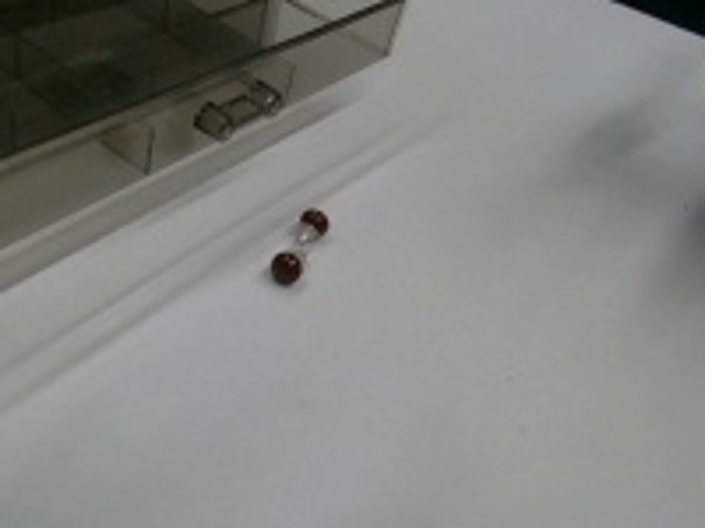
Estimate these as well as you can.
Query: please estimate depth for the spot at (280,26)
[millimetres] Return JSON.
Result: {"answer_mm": 374}
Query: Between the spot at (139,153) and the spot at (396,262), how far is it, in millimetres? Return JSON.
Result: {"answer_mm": 108}
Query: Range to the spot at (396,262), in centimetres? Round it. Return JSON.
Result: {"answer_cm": 30}
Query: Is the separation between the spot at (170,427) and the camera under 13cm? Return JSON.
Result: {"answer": false}
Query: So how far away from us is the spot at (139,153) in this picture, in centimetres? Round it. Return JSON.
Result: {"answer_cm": 24}
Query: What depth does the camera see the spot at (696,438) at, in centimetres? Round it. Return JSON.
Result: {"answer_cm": 26}
